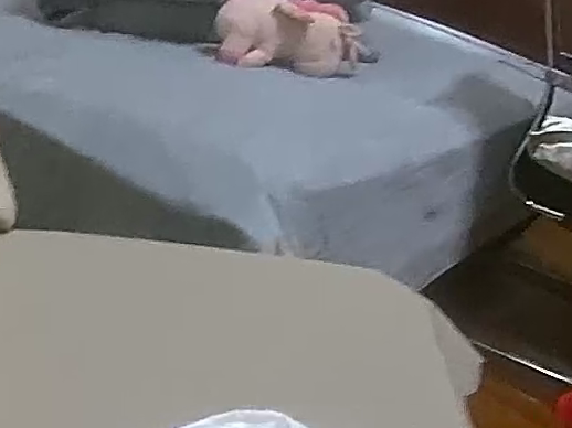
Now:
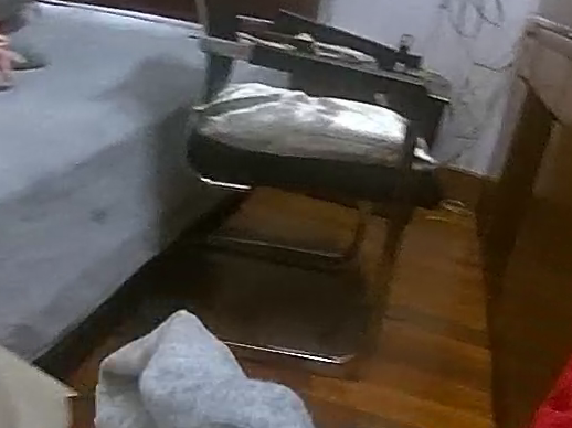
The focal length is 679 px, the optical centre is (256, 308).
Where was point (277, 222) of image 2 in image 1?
[552, 255]
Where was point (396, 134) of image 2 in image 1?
out of view
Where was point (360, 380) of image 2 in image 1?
out of view
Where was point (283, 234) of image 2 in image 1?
[560, 267]
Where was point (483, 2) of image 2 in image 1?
out of view
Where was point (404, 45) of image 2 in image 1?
out of view
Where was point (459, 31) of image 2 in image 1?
out of view
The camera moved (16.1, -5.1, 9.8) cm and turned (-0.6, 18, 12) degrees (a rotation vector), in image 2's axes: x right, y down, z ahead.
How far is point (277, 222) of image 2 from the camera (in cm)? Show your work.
Same point in image 1: (552, 255)
Lens distortion: too large to triangulate
Depth by eye ~ 204.3 cm
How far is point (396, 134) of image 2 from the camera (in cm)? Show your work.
Same point in image 1: out of view, so can't triangulate
Depth by eye ~ 123.1 cm
